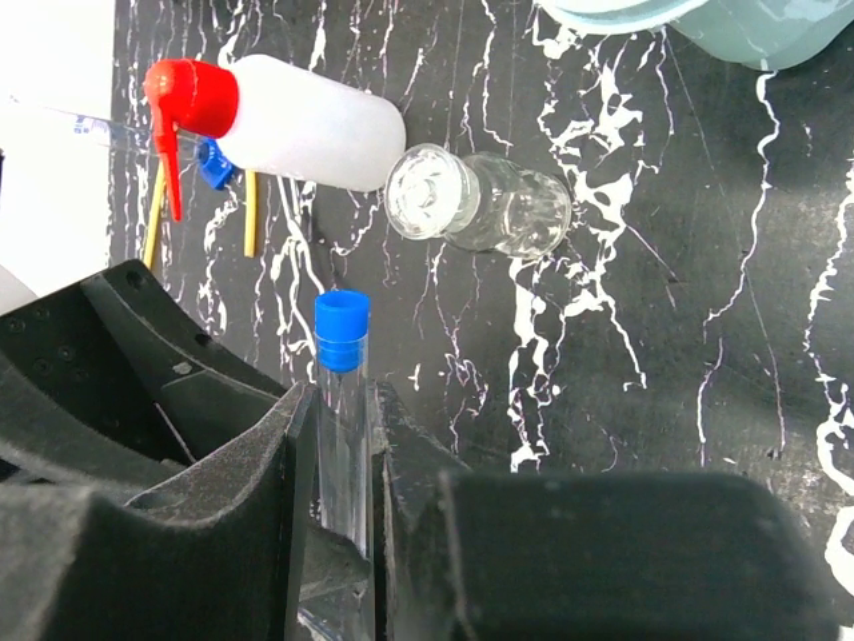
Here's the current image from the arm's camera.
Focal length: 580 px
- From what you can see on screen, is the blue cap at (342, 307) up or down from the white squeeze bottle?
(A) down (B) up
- (A) down
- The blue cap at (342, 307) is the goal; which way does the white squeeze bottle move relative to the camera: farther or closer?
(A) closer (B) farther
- (A) closer
